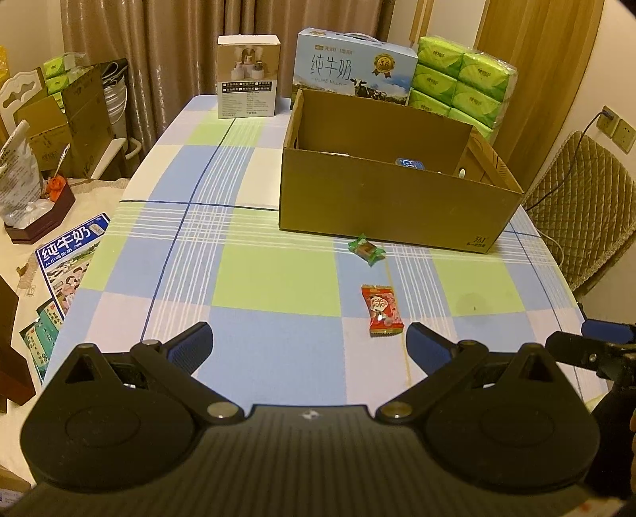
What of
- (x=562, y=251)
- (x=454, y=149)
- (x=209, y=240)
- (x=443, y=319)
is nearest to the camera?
(x=443, y=319)

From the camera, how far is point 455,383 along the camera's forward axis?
0.068 meters

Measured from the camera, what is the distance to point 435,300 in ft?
1.197

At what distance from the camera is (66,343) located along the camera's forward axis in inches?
9.85

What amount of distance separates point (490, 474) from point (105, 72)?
5.498 feet

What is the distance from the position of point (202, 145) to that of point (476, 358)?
1.924ft

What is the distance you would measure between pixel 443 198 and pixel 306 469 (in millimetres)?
370

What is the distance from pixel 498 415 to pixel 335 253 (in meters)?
0.352

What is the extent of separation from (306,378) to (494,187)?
0.329 meters

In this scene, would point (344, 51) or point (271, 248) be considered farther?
point (344, 51)

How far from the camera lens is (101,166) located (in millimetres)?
1009

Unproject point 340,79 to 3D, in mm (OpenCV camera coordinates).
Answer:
(69, -402, 606)

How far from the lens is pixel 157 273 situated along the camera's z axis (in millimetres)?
340

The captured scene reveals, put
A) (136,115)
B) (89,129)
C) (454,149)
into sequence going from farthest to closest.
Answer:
1. (136,115)
2. (89,129)
3. (454,149)

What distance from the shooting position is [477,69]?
541 mm

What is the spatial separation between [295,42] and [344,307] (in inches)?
56.76

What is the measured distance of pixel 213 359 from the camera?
280 mm

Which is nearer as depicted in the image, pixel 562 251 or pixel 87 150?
pixel 562 251

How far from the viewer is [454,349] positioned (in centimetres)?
9.4

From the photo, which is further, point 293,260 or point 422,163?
point 422,163

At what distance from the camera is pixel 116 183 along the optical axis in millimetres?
837

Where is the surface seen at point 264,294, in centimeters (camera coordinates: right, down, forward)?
(-5.3, 4.9, 34.3)

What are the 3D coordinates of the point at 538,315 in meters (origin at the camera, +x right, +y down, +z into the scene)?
(0.361, 0.099, 0.360)
